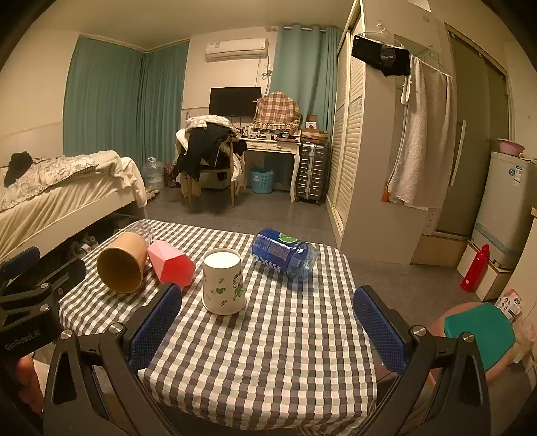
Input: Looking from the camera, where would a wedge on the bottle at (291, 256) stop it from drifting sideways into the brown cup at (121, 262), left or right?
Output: Left
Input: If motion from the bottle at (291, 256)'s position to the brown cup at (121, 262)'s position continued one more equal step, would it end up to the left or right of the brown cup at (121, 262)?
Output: Left
